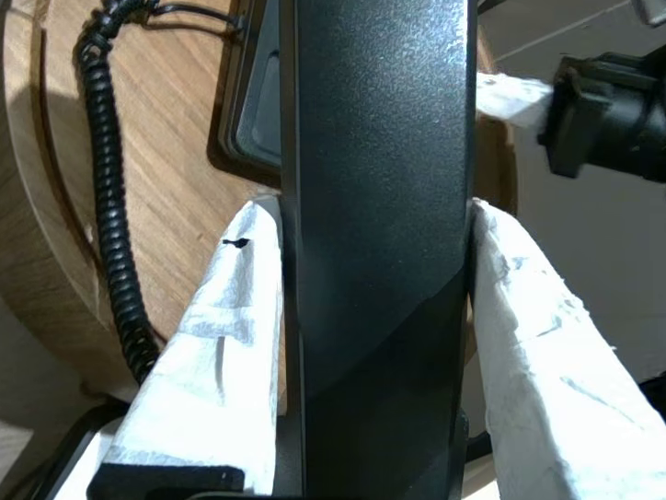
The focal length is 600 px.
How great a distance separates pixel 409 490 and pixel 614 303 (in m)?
0.99

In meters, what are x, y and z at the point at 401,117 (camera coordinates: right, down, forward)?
(0.010, -0.020, 0.090)

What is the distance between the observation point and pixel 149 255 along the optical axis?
0.32m

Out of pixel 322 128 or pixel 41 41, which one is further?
pixel 41 41

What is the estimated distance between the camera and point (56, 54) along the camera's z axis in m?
0.30

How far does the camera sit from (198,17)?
1.157 feet

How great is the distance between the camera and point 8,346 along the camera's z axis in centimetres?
79.8

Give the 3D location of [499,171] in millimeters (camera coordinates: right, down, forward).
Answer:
(141, -66, 506)

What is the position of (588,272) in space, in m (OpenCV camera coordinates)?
(0.436, 0.037, 1.028)

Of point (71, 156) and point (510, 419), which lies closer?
point (510, 419)

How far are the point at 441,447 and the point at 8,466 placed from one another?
0.86 m

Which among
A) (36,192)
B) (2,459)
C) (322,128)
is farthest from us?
(2,459)

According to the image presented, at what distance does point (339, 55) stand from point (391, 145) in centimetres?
1.5

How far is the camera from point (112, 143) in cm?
29.5

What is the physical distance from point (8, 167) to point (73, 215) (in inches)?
1.45

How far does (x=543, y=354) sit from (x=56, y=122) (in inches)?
11.06

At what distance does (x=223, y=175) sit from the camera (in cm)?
35.4

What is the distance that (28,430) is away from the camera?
806 millimetres

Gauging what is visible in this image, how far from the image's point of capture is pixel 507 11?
949 millimetres

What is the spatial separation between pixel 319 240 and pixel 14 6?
0.27 meters

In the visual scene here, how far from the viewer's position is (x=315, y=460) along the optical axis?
0.10 metres

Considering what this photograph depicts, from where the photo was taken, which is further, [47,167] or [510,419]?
[47,167]

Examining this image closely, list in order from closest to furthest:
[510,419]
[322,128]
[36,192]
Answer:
[510,419], [322,128], [36,192]
